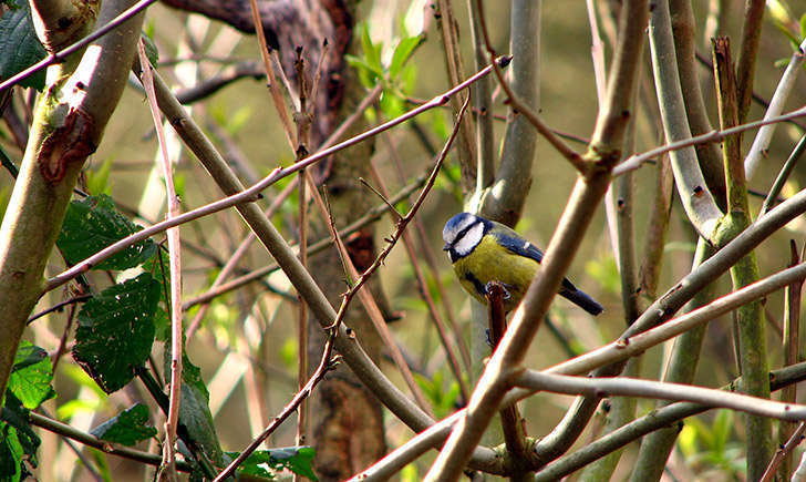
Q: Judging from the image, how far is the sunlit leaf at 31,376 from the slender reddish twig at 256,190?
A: ~0.210m
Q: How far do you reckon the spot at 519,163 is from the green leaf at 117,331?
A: ~0.350m
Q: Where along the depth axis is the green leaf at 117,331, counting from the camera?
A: ~0.727m
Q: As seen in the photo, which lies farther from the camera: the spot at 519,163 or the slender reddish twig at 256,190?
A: the spot at 519,163
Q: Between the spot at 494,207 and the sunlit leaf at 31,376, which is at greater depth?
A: the spot at 494,207
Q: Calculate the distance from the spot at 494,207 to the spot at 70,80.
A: ~0.382m
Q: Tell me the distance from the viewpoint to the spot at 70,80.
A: ~0.642m
